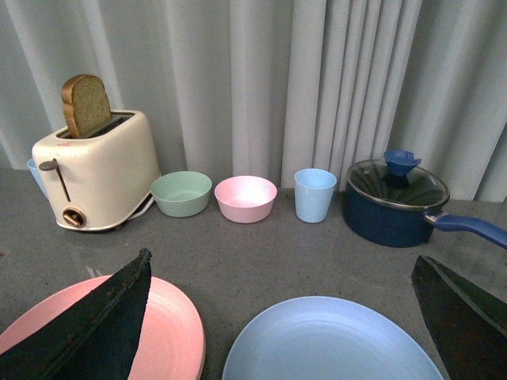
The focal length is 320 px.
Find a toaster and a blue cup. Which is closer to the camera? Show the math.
Toaster: pixel (97, 177), depth ≈ 48.9 cm
Blue cup: pixel (309, 197), depth ≈ 54.4 cm
Compare the depths: 48.9 < 54.4
Closer to the camera: toaster
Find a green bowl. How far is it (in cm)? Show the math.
Pixel: (180, 193)
Edge pixels: (152, 194), (209, 194)
Apparent size = 209 - 152 = 57 px
Physical size ≈ 10.9 cm
Distance = focal length × physical size / apparent size = 320 × 10.9 / 57 = 61.2 cm
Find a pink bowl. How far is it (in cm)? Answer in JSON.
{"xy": [245, 197], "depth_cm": 63.3}
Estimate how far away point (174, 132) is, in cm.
68.8
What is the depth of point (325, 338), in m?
0.373
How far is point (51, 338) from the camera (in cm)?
6.4
